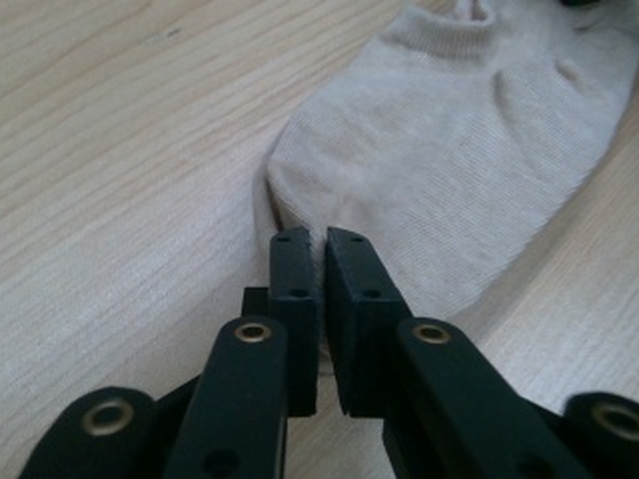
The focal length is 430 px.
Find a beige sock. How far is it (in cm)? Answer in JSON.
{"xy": [440, 150], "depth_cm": 13.9}
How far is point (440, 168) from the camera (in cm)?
13.5
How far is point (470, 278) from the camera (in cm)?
11.3
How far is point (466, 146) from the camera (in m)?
0.140
